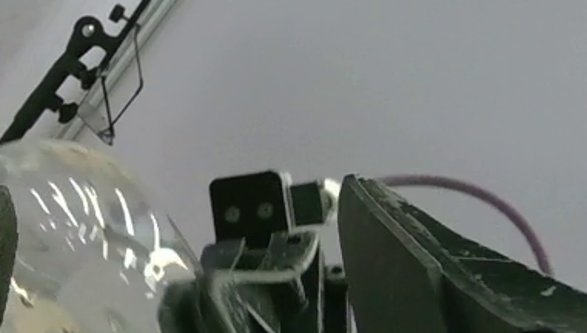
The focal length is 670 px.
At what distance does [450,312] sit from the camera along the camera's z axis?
0.312ft

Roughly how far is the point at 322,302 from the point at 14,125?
486 mm

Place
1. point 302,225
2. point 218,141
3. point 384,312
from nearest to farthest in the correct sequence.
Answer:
point 384,312
point 302,225
point 218,141

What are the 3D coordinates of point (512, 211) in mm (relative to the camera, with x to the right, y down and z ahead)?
(262, 53, 877)

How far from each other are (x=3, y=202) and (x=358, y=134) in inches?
32.41

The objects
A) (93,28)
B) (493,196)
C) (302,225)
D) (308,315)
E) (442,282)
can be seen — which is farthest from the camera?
(493,196)

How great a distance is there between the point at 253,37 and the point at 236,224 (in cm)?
68.9

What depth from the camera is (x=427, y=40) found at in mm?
945

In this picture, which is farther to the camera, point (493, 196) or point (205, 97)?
point (205, 97)

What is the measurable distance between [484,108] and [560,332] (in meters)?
0.87

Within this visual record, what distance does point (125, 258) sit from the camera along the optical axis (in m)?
0.20

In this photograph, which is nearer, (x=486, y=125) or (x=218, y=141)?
(x=486, y=125)

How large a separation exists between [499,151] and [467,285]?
2.736ft

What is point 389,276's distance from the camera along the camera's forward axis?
0.12 metres

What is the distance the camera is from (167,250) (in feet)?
0.70

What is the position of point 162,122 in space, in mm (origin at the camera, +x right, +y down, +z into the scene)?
(-204, -67, 1009)

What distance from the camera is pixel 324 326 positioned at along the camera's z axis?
294 mm

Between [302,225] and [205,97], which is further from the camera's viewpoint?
[205,97]

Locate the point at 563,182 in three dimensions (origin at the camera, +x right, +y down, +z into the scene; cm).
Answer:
(32.0, 1.7, 87.0)

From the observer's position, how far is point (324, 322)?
0.29 metres

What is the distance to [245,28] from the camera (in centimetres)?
101.0

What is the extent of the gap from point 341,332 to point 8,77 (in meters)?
0.75

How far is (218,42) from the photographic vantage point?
1.01 m
